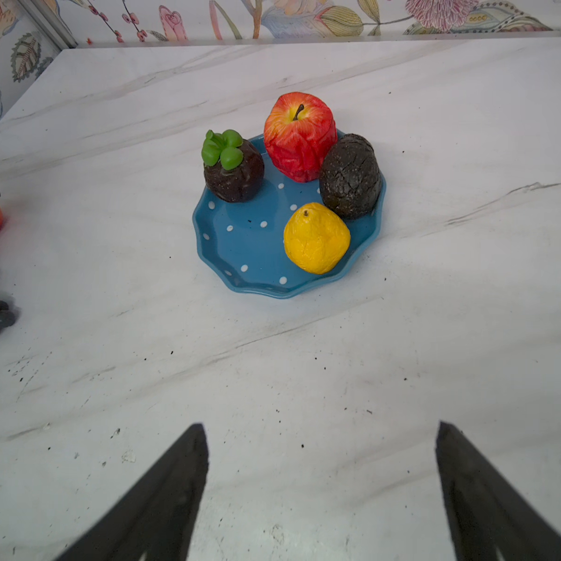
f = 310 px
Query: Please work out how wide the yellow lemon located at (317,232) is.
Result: 5.2 centimeters
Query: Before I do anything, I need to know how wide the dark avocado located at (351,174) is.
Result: 5.3 centimeters
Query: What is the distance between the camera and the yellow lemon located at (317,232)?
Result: 25.1 centimeters
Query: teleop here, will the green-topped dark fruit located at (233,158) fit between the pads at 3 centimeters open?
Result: no
